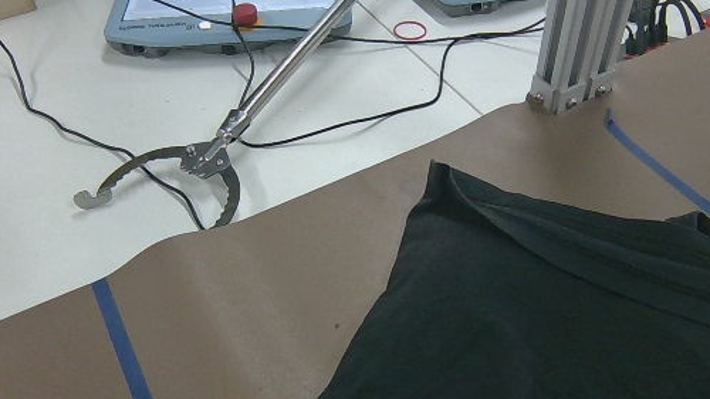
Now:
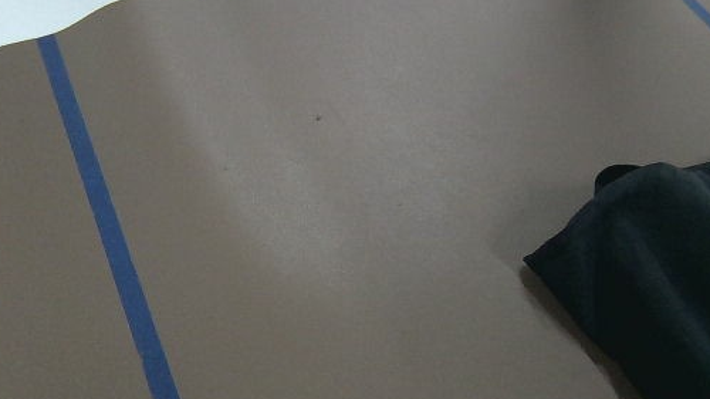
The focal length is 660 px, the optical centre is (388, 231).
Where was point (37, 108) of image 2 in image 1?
[97, 350]
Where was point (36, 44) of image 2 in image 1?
[91, 289]
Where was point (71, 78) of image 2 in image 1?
[124, 318]
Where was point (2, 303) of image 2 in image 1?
out of view
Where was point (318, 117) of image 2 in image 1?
[338, 325]
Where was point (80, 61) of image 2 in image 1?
[130, 301]
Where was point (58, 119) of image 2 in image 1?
[116, 359]
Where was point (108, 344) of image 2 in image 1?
out of view
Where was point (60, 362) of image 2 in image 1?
out of view
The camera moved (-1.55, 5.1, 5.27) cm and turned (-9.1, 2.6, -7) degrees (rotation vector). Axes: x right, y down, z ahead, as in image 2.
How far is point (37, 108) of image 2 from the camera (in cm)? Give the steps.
In image 1: (97, 350)
Lens distortion: small
With the camera's turn undone = (97, 350) rotated by (9.1, -2.6, 7) degrees = (58, 207)
Shift in y = 207 - 108 = 99 px
Pixels from centre = 207 - 231 = -24 px
Depth = (focal length · move down - pixels from centre · move ahead) / shift = (660 · 5.1 - (-24) · 5.27) / 99 = (3366 - (-126.48)) / 99 = 3492.48 / 99 = 35.3 cm
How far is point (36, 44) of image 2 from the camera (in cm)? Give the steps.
In image 1: (91, 289)
Lens distortion: small
With the camera's turn undone = (91, 289) rotated by (9.1, -2.6, 7) degrees = (55, 145)
Shift in y = 145 - 44 = 101 px
Pixels from centre = 145 - 231 = -86 px
Depth = (focal length · move down - pixels from centre · move ahead) / shift = (660 · 5.1 - (-86) · 5.27) / 101 = (3366 - (-453.22)) / 101 = 3819.22 / 101 = 37.8 cm
